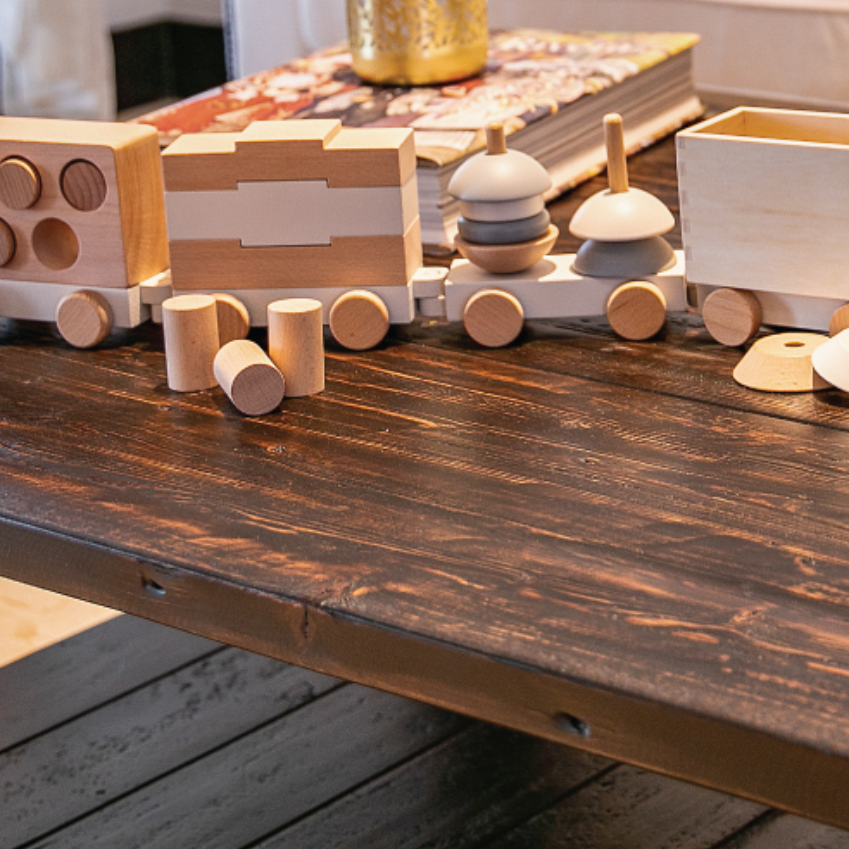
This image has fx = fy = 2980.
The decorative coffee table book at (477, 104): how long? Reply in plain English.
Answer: At full length, the decorative coffee table book at (477, 104) measures close to 0.34 m.
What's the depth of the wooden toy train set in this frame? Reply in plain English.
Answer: In this image, the depth of the wooden toy train set is roughly 1.56 m.
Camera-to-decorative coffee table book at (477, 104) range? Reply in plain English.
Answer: The photo places the decorative coffee table book at (477, 104) at a depth of 1.78 m.
